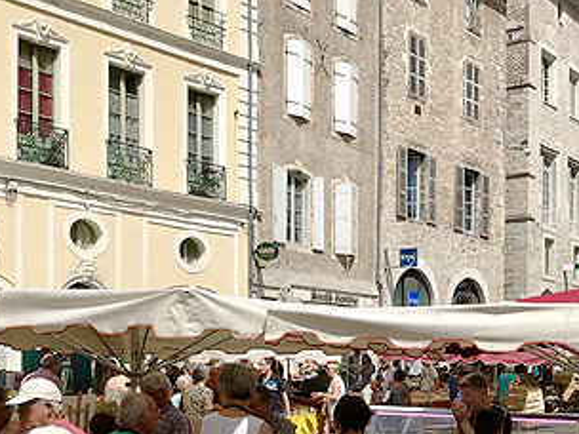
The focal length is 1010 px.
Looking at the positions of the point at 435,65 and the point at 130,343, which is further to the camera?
the point at 435,65

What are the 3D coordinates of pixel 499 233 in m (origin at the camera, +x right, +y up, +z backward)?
(5.95, -0.46, -28.22)

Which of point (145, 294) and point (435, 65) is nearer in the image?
point (145, 294)

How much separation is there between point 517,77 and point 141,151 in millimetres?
14265

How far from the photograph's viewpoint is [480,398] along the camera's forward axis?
7063 mm

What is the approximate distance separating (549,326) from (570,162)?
27.1 meters

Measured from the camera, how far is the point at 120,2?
1856 centimetres

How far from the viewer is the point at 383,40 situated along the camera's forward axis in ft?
80.6

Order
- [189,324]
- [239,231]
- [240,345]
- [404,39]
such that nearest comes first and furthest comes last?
1. [189,324]
2. [240,345]
3. [239,231]
4. [404,39]

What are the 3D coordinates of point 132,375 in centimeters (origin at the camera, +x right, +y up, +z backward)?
(-127, -129, -827)

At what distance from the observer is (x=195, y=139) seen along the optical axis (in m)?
19.9

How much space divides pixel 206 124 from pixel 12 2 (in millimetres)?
4830

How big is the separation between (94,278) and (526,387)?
25.0ft

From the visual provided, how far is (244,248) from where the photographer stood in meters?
20.5

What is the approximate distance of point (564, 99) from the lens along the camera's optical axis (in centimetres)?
3085

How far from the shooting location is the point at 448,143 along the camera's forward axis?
87.0 ft

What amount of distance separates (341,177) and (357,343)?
16.7 metres

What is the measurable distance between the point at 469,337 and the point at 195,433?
1547mm

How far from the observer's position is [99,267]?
1773 centimetres

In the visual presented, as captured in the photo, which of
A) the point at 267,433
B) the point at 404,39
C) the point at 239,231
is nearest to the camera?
the point at 267,433

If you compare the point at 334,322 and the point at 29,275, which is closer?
the point at 334,322

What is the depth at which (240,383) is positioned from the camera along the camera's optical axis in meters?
5.20

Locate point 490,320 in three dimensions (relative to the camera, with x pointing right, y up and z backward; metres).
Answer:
(1.09, -0.56, -5.42)
